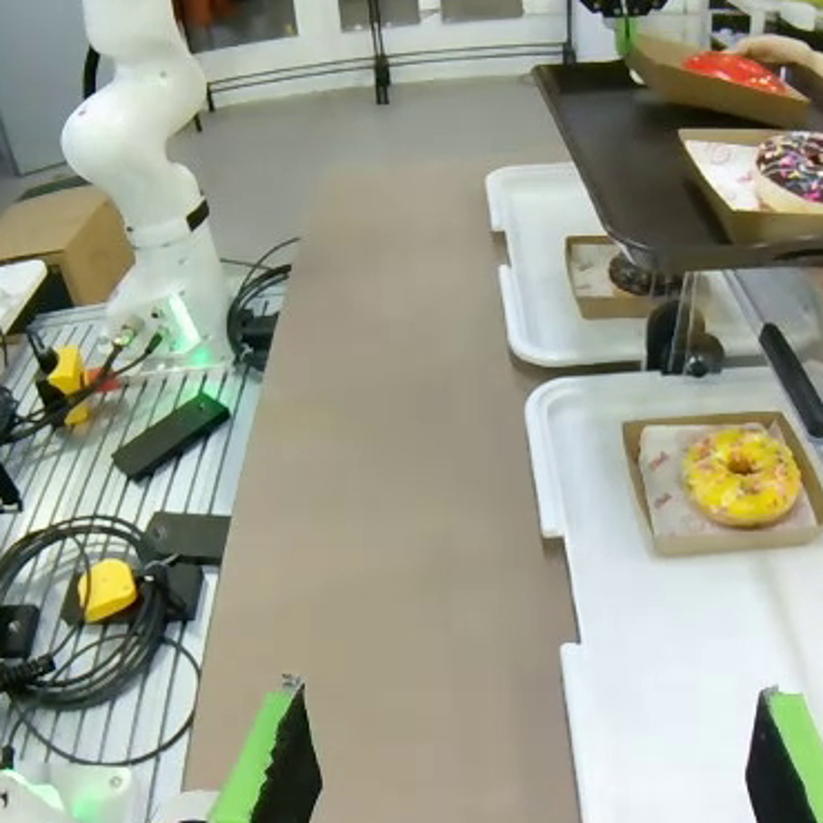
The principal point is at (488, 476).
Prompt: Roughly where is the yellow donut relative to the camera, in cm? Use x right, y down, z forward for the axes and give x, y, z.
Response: (19.9, -0.7, 61.7)

